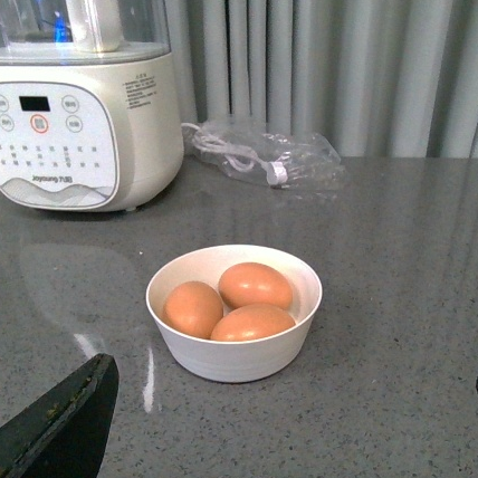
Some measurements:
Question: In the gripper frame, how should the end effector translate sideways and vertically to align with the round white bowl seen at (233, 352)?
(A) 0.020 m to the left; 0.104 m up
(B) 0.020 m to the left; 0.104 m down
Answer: B

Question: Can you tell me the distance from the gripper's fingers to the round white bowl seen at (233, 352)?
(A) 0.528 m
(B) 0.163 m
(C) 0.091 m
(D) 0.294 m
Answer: B

